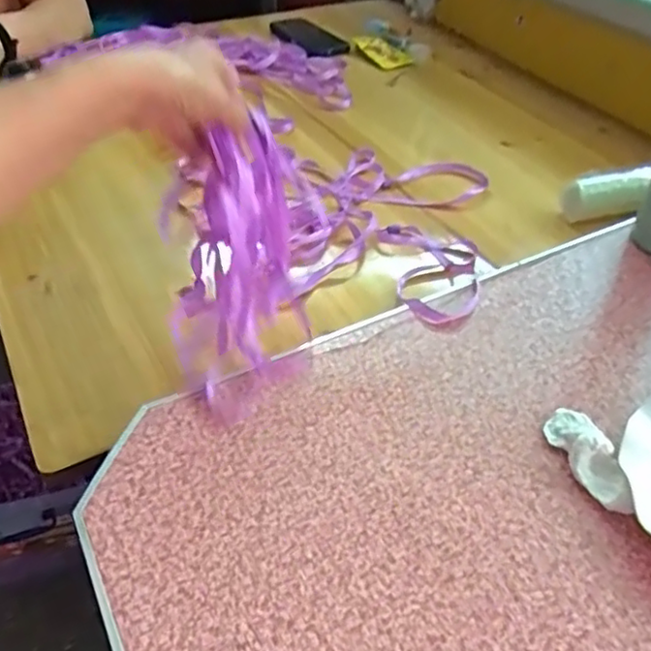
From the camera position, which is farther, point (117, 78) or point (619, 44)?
point (619, 44)

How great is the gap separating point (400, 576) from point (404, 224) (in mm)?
414

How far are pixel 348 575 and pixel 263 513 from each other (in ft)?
0.23

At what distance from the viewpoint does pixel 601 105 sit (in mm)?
1001

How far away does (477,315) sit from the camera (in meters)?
0.57

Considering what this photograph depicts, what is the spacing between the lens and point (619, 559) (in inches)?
15.81

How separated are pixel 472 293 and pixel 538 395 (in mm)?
129

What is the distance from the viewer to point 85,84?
1.240 ft

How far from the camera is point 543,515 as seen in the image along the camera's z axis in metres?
0.42

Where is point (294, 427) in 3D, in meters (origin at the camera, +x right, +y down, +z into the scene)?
(-0.024, 0.078, 0.481)

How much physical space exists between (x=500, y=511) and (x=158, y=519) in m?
0.23

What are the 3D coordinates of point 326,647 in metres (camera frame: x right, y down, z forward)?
(0.001, 0.187, 0.364)

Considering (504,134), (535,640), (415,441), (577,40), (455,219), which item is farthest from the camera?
(577,40)

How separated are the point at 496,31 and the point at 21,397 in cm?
93.0

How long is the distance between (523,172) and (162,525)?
0.62m

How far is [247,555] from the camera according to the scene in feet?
1.33

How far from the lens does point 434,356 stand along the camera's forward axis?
0.53 m

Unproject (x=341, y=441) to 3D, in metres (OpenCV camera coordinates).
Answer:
(0.012, 0.087, 0.472)

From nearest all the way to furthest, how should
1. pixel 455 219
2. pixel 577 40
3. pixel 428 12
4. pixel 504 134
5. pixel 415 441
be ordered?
pixel 415 441 → pixel 455 219 → pixel 504 134 → pixel 577 40 → pixel 428 12

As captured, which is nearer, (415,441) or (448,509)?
(448,509)

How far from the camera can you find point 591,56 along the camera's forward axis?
968 mm

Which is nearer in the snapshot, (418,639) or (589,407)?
(418,639)

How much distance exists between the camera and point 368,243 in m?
0.69
